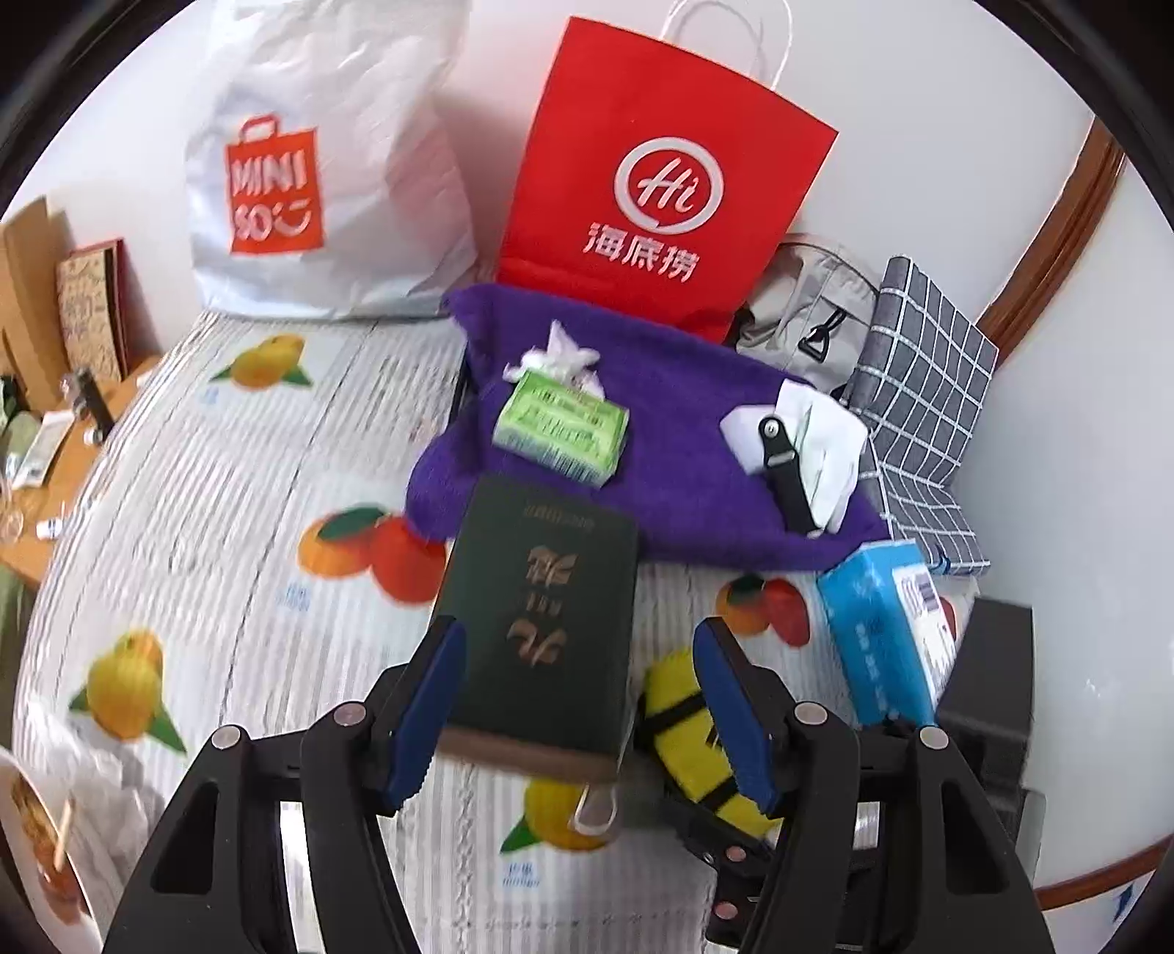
Input: How far does the green packet extend at its longest (cm)? Just the number.
Output: 7.5
Input: the depth at the white cloth near (x=825, y=432) (cm)? Just the number.
Output: 30.8
Input: closer one? the purple towel / the green packet
Output: green packet
